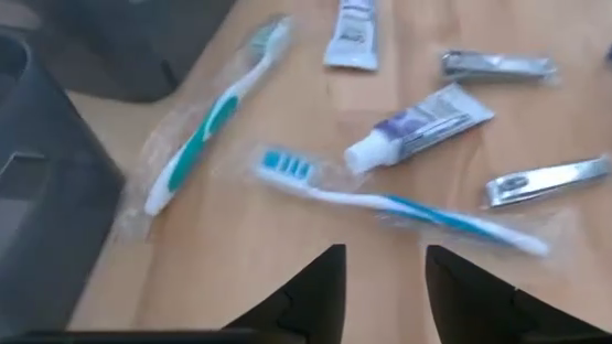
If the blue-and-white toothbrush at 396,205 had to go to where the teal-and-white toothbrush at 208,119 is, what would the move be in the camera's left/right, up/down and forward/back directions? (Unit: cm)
left 10.9cm, up 5.1cm, forward 2.7cm
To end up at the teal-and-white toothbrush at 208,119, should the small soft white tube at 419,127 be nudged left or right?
left
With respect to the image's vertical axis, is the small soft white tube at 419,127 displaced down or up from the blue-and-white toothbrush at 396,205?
up
